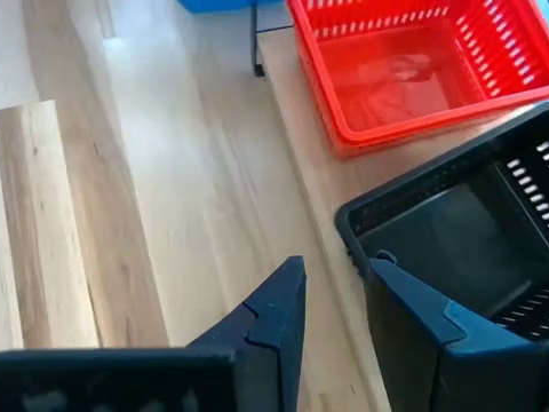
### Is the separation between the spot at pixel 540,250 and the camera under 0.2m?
no

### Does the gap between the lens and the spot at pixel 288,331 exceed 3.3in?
no

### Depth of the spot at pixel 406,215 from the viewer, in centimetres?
Approximately 26cm.

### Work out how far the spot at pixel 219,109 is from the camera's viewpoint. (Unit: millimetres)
The camera is 302mm from the spot at pixel 219,109.

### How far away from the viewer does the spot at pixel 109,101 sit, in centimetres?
Looks like 30cm.

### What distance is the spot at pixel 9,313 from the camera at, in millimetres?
It's about 252mm away.

